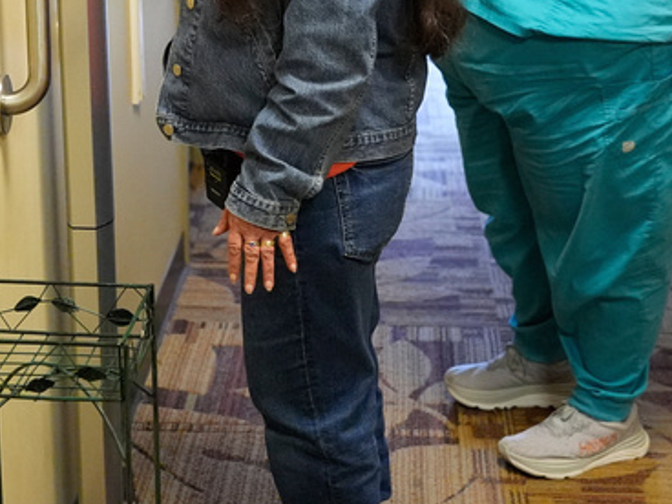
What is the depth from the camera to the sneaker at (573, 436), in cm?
312.9
